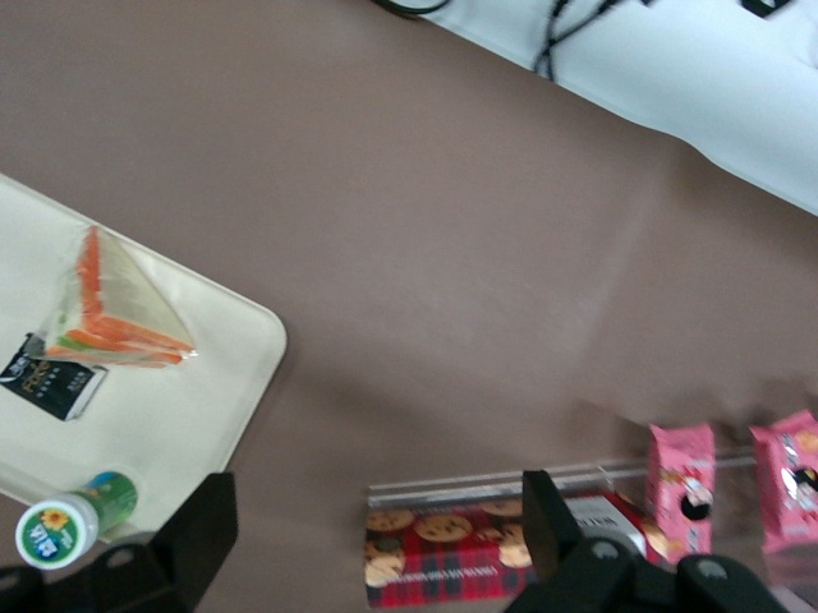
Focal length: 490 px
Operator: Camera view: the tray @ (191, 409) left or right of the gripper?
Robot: Left.
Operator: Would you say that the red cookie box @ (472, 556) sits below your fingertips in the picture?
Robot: Yes.
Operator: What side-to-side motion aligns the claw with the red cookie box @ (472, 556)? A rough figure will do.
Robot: Right by 2 in.
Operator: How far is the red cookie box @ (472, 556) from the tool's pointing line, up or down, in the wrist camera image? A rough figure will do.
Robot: Down by 7 in.
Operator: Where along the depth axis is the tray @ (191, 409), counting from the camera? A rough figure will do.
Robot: Around 19 in.
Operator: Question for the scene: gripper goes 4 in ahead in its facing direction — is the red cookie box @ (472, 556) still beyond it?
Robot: Yes.
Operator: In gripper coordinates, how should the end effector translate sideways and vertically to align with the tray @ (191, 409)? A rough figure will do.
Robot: Left by 8 in, down by 3 in.
